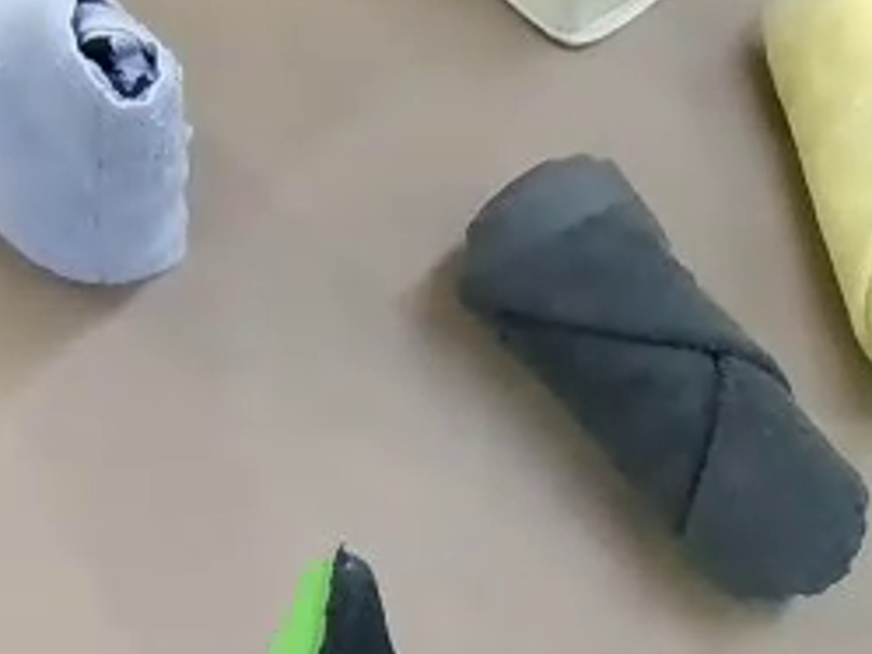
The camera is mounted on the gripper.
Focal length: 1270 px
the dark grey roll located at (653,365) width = 0.074 meters
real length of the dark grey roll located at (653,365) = 0.208 meters
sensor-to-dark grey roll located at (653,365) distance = 0.493 meters
